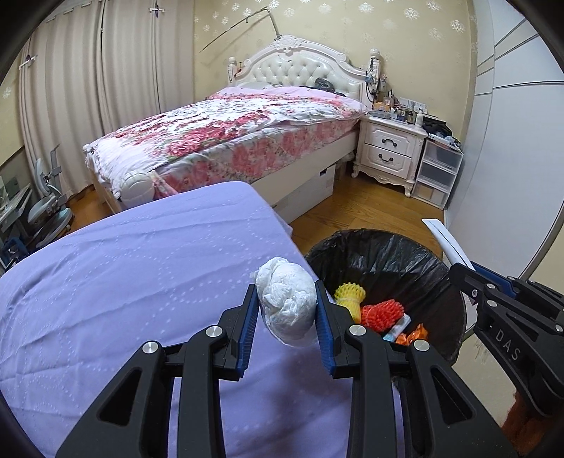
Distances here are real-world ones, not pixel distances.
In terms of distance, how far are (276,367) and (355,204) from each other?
1443mm

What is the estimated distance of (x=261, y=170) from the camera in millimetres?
823

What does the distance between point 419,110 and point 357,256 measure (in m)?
1.859

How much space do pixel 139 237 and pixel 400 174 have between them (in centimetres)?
174.2

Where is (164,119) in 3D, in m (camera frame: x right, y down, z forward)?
(-0.810, -0.791, 1.132)

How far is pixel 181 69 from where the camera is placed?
204.0cm

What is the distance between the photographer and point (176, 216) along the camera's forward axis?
0.909ft

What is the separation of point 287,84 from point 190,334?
95.85 inches

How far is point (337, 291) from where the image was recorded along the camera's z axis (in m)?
0.360

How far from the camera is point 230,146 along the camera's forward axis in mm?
645

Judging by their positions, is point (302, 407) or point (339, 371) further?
point (302, 407)

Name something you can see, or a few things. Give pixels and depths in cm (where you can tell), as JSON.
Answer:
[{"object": "black plastic bag", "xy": [387, 261], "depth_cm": 35.2}, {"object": "lilac quilted cloth", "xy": [123, 282], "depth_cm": 18.7}, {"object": "red foam net", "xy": [381, 313]}, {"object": "crumpled white tissue wad", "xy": [286, 306], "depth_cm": 9.8}, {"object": "yellow foam fruit net", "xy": [348, 294]}]

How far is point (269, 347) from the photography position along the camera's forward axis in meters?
0.147

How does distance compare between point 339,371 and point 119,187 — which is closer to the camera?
point 339,371

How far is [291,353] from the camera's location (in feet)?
0.471

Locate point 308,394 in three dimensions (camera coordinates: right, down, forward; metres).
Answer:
(0.016, 0.108, 0.119)

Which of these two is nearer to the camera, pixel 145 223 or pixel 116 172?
pixel 145 223

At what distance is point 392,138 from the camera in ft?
4.504
